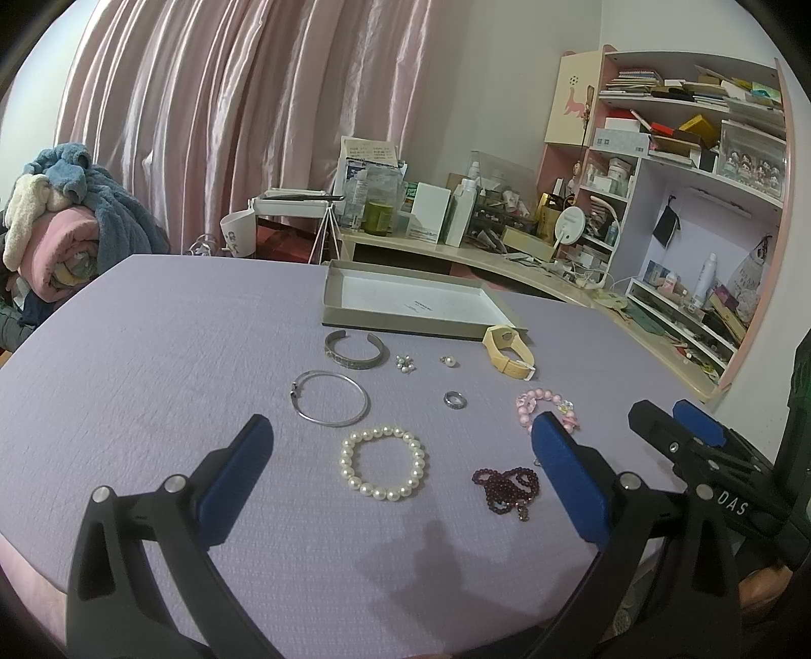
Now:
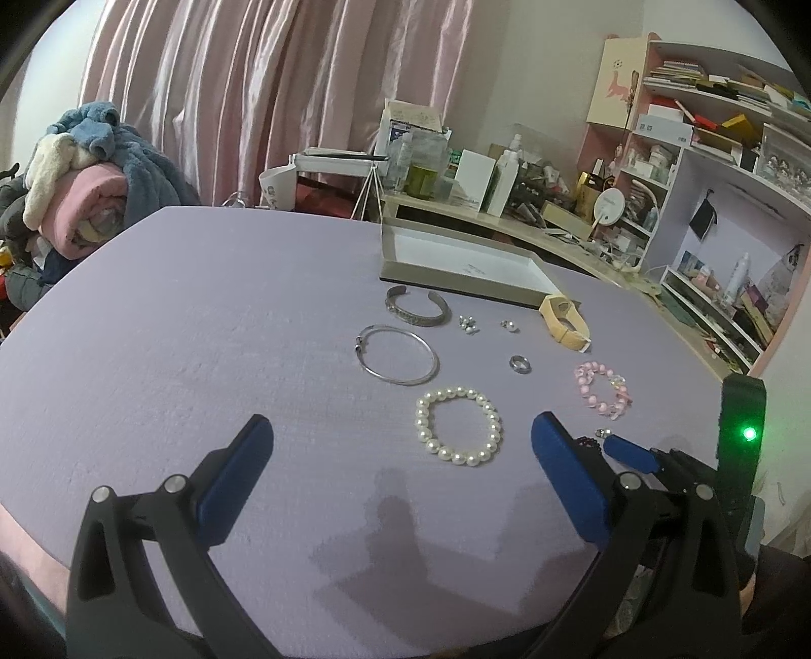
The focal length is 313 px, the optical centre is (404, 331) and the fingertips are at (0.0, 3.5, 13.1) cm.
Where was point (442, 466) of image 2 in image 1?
[365, 501]
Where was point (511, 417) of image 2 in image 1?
[438, 452]
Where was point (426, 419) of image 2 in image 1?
[349, 459]
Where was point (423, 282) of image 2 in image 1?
[363, 324]
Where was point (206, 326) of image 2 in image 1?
[162, 375]
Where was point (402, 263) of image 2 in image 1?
[342, 309]
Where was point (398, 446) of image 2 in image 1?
[324, 484]
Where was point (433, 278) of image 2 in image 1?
[372, 320]
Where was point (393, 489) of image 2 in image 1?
[317, 522]
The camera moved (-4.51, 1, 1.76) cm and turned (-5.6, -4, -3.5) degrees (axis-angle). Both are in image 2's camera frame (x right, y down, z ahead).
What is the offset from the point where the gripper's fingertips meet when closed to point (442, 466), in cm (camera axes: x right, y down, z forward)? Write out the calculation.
Same point in image 1: (365, 501)
Lens distortion: too large to triangulate
Depth by eye: about 18.7 cm
Right of the camera: about 2.5 cm
Down from the camera: about 8.7 cm
From the fingertips = (right, down, depth) - fingertips = (2.5, 8.7, 18.7) - (0.0, 3.5, 13.1) = (2.5, 5.2, 5.6) cm
Between the fingers? no
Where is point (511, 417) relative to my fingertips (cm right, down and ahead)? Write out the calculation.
Same point in image 1: (438, 452)
Lens distortion: too large to triangulate
Depth by eye: about 23.5 cm
Right of the camera: about 8.7 cm
Down from the camera: about 6.9 cm
From the fingertips = (right, down, depth) - fingertips = (8.7, 6.9, 23.5) - (0.0, 3.5, 13.1) = (8.7, 3.4, 10.4) cm
Between the fingers? no
